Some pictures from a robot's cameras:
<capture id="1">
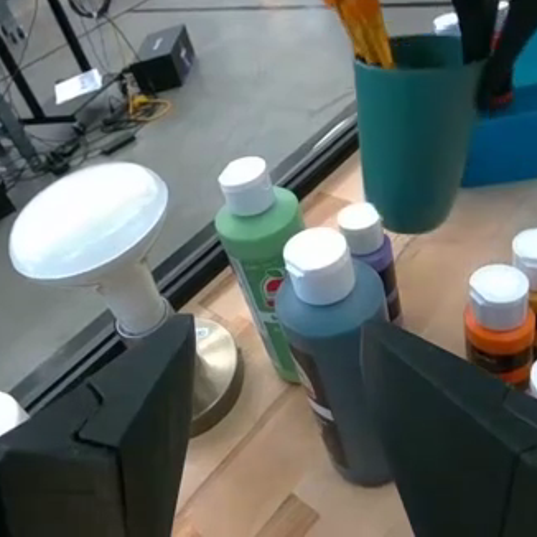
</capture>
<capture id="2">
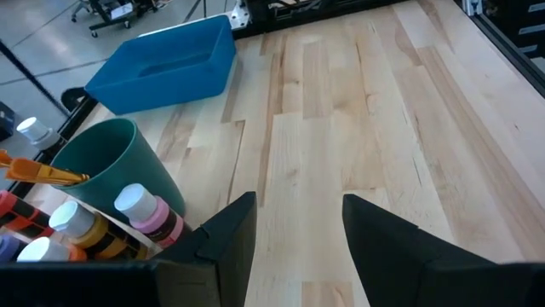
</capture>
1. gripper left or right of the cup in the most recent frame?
right
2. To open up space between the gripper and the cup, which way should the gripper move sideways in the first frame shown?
left
